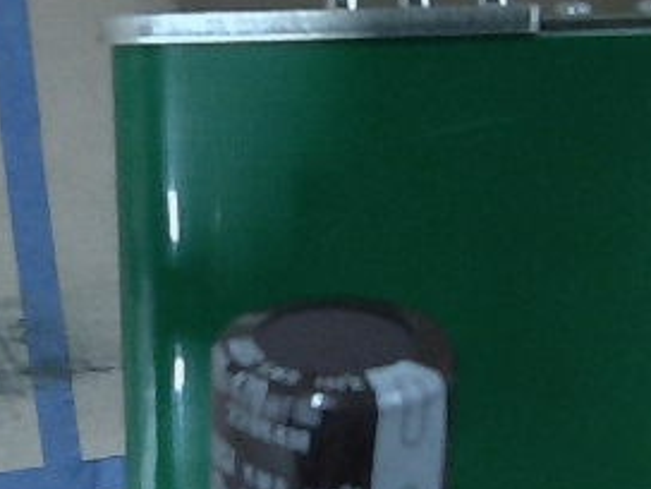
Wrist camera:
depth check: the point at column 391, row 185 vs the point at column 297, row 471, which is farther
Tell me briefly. It would be the point at column 391, row 185.
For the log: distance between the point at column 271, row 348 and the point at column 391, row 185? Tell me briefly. Around 0.081 meters, point to point.
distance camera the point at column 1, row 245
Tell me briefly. About 0.278 meters from the camera.
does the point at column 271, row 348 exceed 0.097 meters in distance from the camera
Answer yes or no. yes
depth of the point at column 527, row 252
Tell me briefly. Roughly 0.219 meters.
